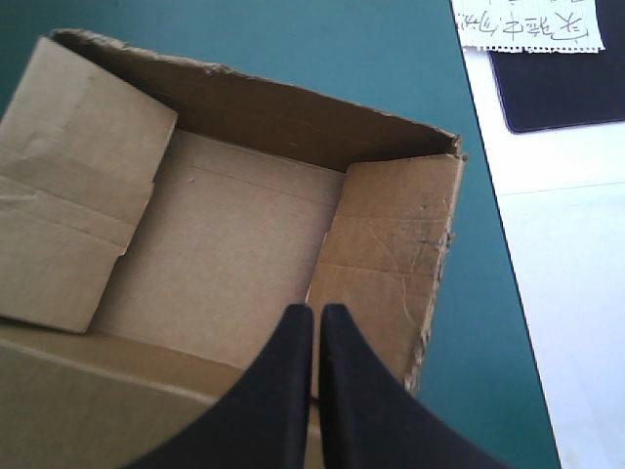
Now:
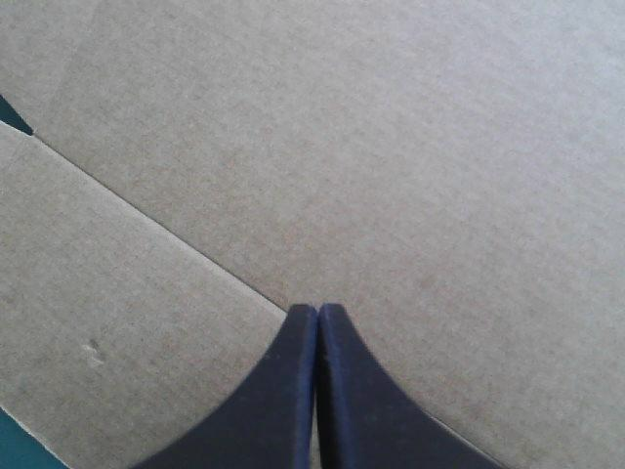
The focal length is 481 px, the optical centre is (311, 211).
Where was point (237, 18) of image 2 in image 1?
out of view
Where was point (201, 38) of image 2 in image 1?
out of view
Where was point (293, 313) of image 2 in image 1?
on the gripper
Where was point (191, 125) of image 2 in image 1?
out of view
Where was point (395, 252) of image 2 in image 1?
out of view
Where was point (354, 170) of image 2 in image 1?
out of view
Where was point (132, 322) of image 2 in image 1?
out of view
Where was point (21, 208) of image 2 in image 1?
out of view
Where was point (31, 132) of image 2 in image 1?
out of view
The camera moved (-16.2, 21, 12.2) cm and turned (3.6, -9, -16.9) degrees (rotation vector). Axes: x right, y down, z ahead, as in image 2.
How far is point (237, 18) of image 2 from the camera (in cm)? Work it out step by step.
Match in image 1: out of view, so can't triangulate
Depth by eye ≈ 20.7 cm
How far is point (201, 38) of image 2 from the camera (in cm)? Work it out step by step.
Match in image 1: out of view, so can't triangulate
Depth by eye ≈ 21.0 cm
